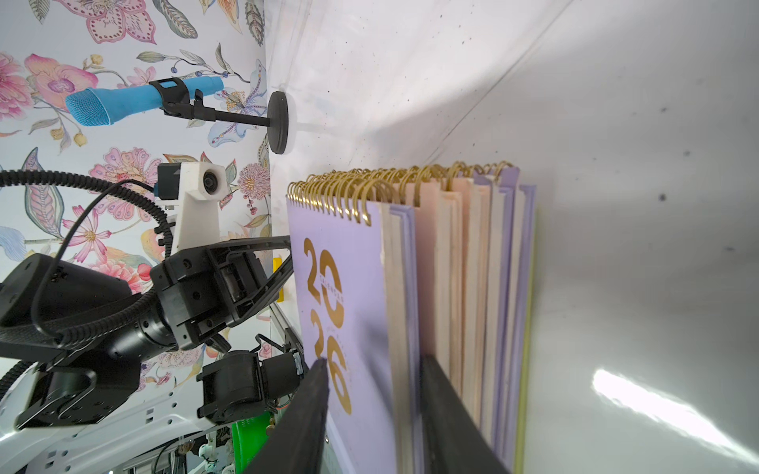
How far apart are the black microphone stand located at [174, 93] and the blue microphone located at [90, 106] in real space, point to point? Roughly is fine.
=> 4 inches.
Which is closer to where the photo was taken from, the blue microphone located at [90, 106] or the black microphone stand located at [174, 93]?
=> The blue microphone.
